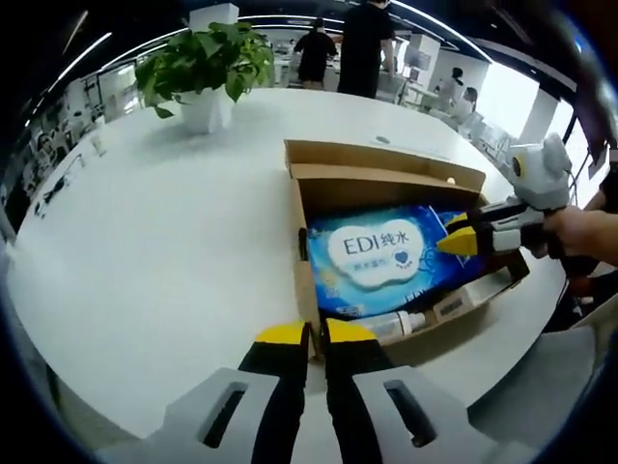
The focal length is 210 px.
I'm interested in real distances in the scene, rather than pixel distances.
Input: Kindly provide the distance between the point at column 371, row 190 and the point at column 253, row 251. Reply in plain English.
Output: Approximately 15 centimeters.
Input: Kindly provide the distance between the point at column 405, row 194 and the point at column 192, row 308. Reply in plain English.
Output: Approximately 28 centimeters.
Input: Kindly provide the distance between the point at column 184, row 306 and the point at column 238, row 330. Reply in plain English.
Output: Approximately 7 centimeters.
Input: From where this photo was taken, how far away is the point at column 184, row 306? Reply in plain English.
Output: Its depth is about 18 centimeters.
Input: How far back from the lens is the point at column 192, row 308? Reply in plain English.
Output: That's 18 centimeters.
Input: Check whether the distance from the camera to the point at column 405, row 194 exceeds 15 centimeters.
Output: Yes.
Input: Which of these two is further from the camera: the point at column 371, row 190, the point at column 329, row 315? Reply in plain English.
Output: The point at column 371, row 190 is further.
Input: What's the range from the camera to the point at column 238, row 330? Reply in plain English.
Output: The camera is 18 centimeters from the point at column 238, row 330.
